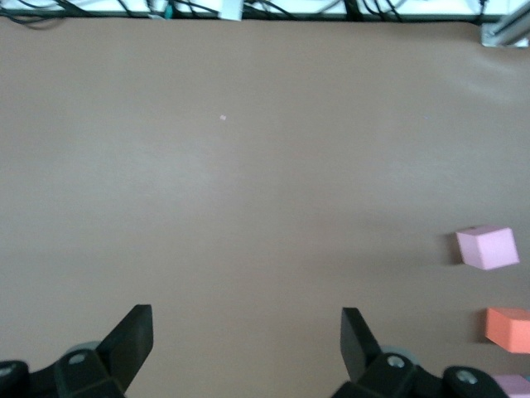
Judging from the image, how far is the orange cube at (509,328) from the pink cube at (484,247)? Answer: ~15.1 cm
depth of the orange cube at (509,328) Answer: ~55.7 cm
